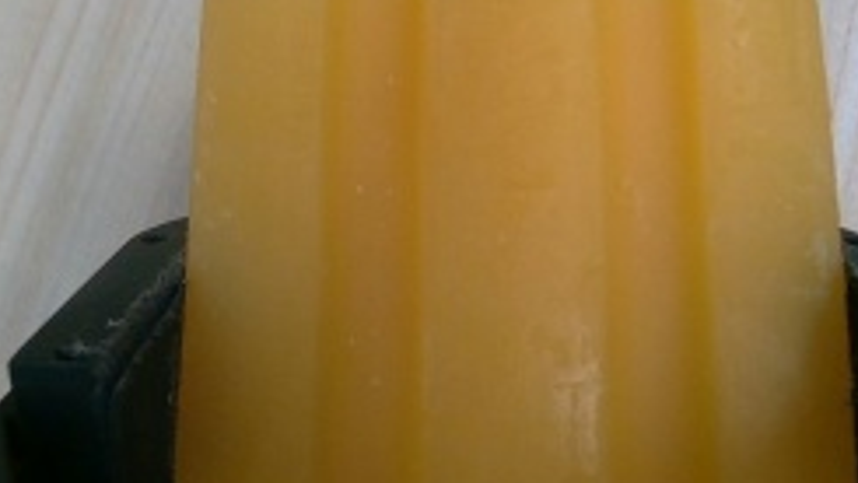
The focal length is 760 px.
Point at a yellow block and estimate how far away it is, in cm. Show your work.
Location: (509, 267)
Edges: (187, 260), (842, 260)
Span in the image = 842 - 187 = 655 px
Real span ≈ 6.8 cm
Distance from the camera = focal length · real span / span in the image = 760 · 6.8 / 655 = 7.9 cm
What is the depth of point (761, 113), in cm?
8.0
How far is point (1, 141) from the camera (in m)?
0.139
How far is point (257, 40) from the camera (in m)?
0.083
